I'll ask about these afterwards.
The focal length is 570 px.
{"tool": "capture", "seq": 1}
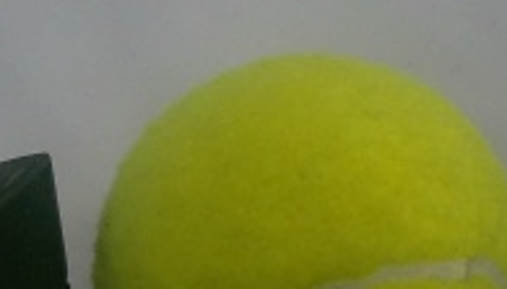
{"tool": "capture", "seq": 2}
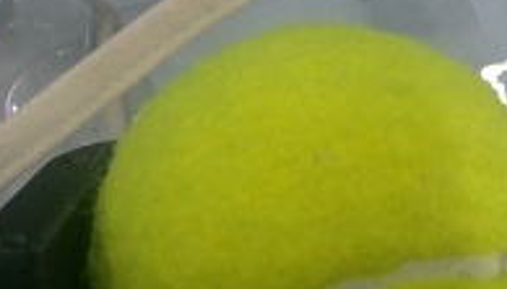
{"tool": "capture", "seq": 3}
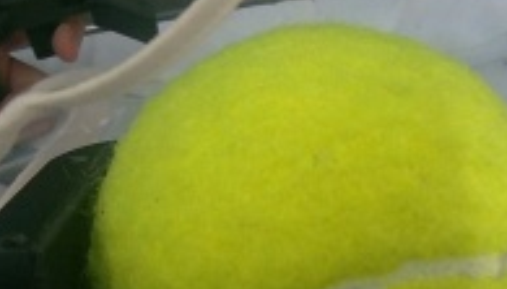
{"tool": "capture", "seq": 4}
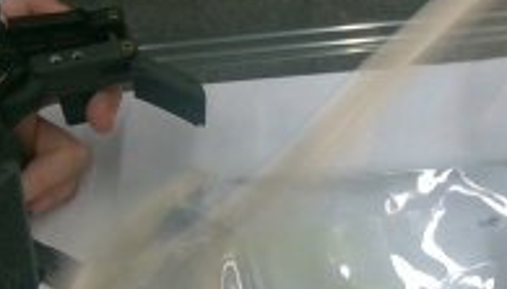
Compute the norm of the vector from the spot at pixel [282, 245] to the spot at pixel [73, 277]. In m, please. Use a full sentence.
A string stretched from the spot at pixel [282, 245] to the spot at pixel [73, 277] would measure 0.131 m.
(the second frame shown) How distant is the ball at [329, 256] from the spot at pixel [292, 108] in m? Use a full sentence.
As the crow flies, the spot at pixel [292, 108] to the ball at [329, 256] is 0.020 m.
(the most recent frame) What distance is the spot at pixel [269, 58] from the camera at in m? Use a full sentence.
The range from the camera to the spot at pixel [269, 58] is 1.204 m.
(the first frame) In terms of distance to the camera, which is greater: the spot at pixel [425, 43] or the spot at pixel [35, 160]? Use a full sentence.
Checking the spot at pixel [425, 43] against the spot at pixel [35, 160], the farther from the camera turns out to be the spot at pixel [425, 43].
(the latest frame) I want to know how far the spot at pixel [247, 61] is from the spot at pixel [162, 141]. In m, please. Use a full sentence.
The estimated distance from the spot at pixel [162, 141] to the spot at pixel [247, 61] is 0.869 m.
